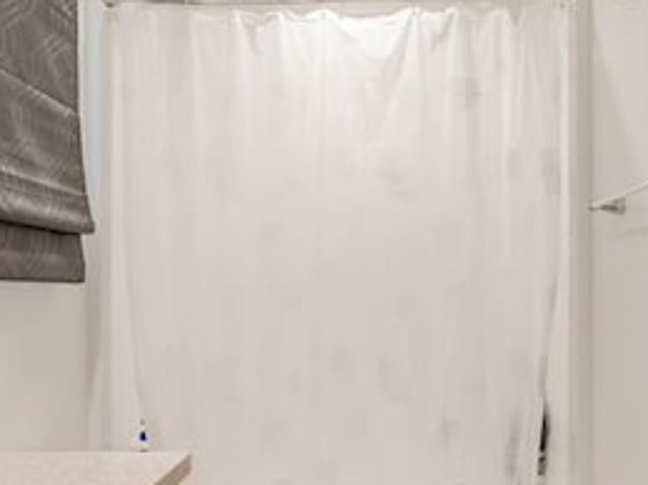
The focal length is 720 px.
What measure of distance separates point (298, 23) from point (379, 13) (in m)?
0.23

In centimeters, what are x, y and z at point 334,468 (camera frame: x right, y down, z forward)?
(3, 66, 205)

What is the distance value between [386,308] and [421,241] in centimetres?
22

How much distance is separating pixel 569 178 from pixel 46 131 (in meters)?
1.41

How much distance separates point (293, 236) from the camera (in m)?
2.10

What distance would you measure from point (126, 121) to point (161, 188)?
228mm

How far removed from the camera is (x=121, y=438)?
2159mm

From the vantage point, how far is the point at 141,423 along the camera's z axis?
2111 mm

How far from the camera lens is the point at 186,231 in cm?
213

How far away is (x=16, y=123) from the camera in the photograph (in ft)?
5.16

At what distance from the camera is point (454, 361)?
2.03 meters

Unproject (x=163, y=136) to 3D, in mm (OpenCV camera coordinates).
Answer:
(-460, -304, 2157)

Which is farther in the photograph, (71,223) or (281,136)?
(281,136)

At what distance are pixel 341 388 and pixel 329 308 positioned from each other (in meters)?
0.23

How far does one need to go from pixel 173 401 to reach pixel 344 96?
1014 millimetres

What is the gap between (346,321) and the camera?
2.07 metres

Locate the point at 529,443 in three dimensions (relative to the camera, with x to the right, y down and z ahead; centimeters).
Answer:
(59, 58, 199)

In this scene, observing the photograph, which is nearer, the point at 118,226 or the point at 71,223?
the point at 71,223

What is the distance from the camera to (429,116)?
2.09 m

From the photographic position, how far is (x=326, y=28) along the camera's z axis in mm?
2130
